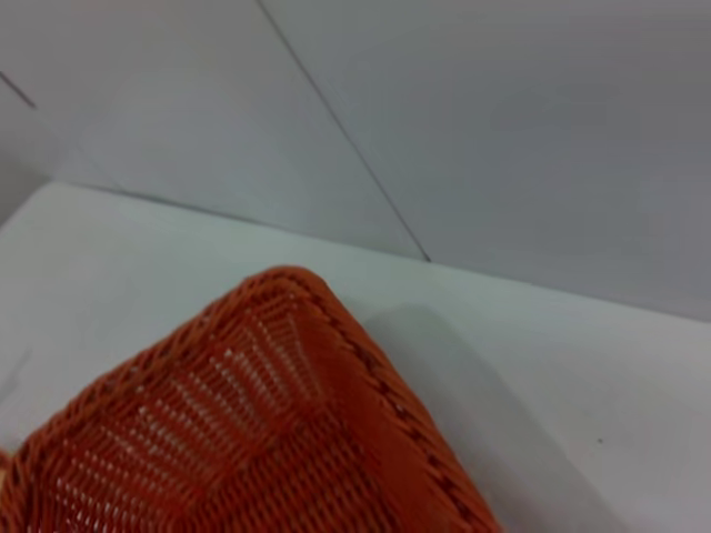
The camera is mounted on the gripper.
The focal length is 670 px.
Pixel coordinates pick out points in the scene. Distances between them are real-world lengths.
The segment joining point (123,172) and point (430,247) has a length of 344 mm.
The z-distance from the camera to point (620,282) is 331 mm.
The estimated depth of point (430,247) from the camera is 409 mm.
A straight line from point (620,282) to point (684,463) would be 88 mm long.
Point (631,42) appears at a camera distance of 210 mm.
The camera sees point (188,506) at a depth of 378 mm.
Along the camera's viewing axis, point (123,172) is 621 mm out.
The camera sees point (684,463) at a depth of 288 mm.
